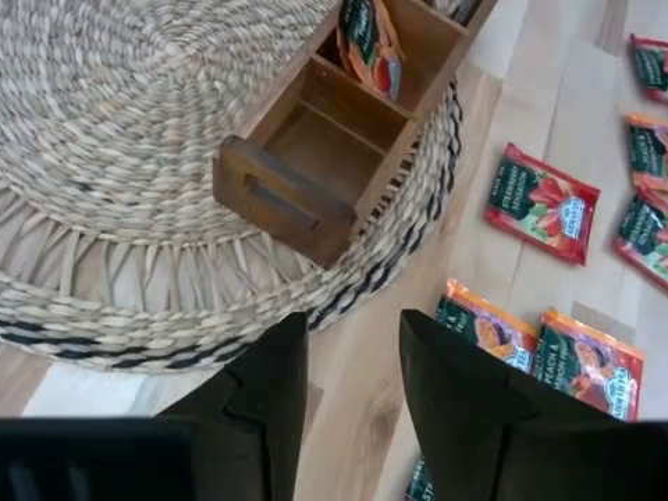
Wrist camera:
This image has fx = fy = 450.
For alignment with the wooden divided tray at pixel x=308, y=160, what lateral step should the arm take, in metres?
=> left by 0.015 metres
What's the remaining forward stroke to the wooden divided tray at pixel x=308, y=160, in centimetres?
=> 17.4 centimetres
